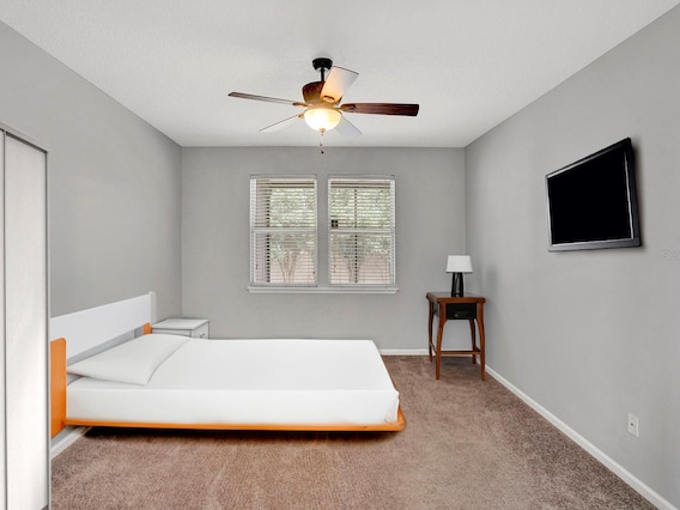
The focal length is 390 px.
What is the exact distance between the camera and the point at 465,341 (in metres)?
4.82

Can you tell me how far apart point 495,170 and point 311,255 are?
2230 mm

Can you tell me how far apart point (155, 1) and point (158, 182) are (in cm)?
238

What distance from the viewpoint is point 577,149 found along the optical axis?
278 cm

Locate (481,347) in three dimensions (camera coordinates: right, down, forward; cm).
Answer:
(143, 94, 404)

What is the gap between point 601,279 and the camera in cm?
257

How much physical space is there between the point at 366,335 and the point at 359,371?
1890 mm

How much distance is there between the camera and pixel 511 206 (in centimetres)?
372

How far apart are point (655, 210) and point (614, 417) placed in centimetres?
125

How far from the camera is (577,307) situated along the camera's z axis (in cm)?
280

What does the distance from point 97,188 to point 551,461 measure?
3695 mm

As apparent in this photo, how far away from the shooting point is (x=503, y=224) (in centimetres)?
391

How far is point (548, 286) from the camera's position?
3.16 meters

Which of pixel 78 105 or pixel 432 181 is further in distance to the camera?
pixel 432 181

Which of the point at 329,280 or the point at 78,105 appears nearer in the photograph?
the point at 78,105

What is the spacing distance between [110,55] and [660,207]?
3338mm

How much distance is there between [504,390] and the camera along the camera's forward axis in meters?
3.73

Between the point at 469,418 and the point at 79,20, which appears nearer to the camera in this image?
the point at 79,20

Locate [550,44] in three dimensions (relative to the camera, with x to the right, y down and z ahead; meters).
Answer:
(1.27, -1.27, 2.43)

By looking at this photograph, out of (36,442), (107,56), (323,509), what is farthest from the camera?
(107,56)

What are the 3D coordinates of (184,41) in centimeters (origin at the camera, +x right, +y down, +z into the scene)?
(-93, -128, 231)

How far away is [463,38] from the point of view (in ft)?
7.74

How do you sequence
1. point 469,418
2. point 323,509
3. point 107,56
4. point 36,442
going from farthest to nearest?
point 469,418 → point 107,56 → point 323,509 → point 36,442
